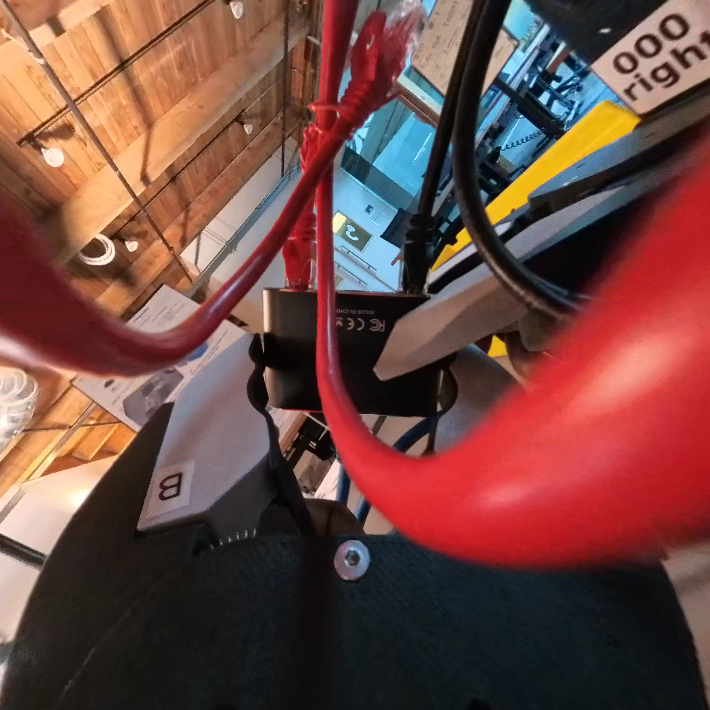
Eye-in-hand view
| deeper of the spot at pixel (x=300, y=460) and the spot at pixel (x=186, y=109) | the spot at pixel (x=300, y=460) |
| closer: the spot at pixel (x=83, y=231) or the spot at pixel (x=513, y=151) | the spot at pixel (x=83, y=231) |
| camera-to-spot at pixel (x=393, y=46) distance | 0.1 m |
